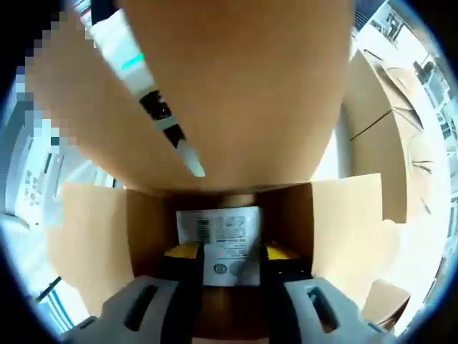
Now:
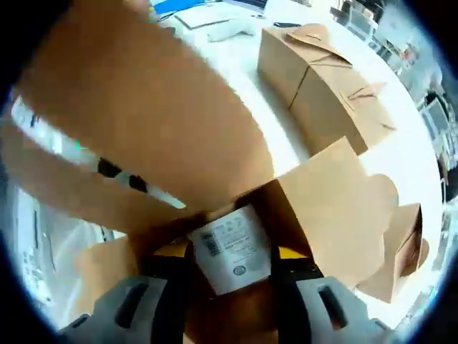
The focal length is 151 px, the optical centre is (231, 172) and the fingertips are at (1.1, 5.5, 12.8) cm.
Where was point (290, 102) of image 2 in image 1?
[356, 135]
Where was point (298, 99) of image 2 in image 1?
[365, 136]
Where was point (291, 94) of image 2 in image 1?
[360, 128]
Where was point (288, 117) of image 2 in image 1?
[347, 148]
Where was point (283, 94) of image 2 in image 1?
[352, 123]
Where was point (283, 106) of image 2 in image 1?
[347, 134]
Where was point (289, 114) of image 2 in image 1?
[349, 145]
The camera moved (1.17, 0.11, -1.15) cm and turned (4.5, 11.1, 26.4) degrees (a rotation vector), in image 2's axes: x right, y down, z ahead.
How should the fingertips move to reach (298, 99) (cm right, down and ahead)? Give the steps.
In image 1: (365, 136)
Lens distortion: too large to triangulate
Depth by eye ≈ 14.9 cm
Right of the camera ≈ 7.8 cm
Down from the camera ≈ -8.6 cm
From the fingertips = (right, down, depth) − fingertips = (7.8, -8.6, 14.9) − (1.1, 5.5, 12.8) = (6.7, -14.1, 2.1) cm
Between the fingers? no
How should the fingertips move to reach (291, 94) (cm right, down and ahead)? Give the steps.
In image 1: (360, 128)
Lens distortion: too large to triangulate
Depth by eye ≈ 15.9 cm
Right of the camera ≈ 7.4 cm
Down from the camera ≈ -9.7 cm
From the fingertips = (right, down, depth) − fingertips = (7.4, -9.7, 15.9) − (1.1, 5.5, 12.8) = (6.3, -15.2, 3.1) cm
Between the fingers? no
